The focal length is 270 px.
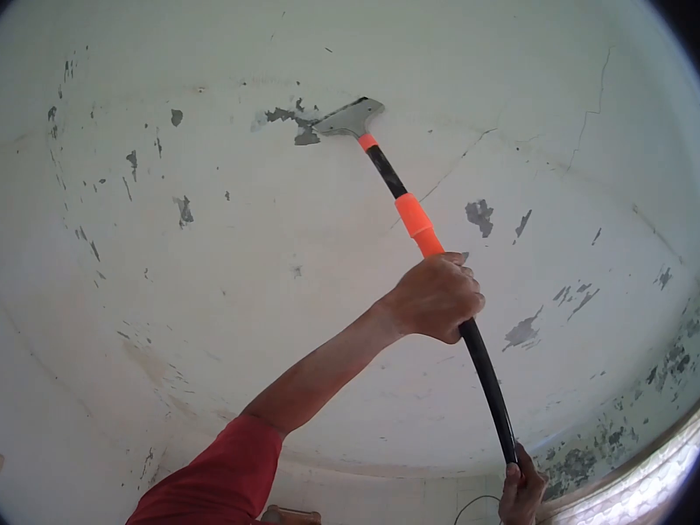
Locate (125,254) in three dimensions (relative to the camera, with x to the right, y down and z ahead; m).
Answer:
(-0.616, -0.022, 0.553)

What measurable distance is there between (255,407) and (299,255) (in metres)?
0.284

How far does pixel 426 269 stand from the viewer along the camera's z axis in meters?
0.280

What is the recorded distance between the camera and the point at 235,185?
1.421ft

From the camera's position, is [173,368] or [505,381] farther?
[173,368]

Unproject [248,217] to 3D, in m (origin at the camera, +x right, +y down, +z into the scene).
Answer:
(-0.186, -0.084, 0.466)

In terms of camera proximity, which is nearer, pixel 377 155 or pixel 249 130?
pixel 377 155

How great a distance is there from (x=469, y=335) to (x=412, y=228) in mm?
144

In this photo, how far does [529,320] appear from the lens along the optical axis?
0.543m

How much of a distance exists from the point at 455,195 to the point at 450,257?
171mm

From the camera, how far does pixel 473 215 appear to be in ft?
1.376

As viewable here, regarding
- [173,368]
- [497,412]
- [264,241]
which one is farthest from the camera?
[173,368]

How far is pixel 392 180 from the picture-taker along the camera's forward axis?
0.319 m

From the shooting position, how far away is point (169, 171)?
42.1 cm

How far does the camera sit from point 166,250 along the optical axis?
532mm

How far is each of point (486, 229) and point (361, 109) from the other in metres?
0.289

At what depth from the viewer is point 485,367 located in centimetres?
27.8

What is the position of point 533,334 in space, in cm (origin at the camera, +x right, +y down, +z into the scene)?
(48.4, 18.6, 56.8)

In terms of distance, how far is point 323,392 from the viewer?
318mm

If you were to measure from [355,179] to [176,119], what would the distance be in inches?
13.57

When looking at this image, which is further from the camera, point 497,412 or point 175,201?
point 175,201

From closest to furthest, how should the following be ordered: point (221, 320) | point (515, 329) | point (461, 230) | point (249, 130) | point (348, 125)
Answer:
1. point (348, 125)
2. point (249, 130)
3. point (461, 230)
4. point (515, 329)
5. point (221, 320)

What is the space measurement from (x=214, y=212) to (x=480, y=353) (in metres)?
0.500
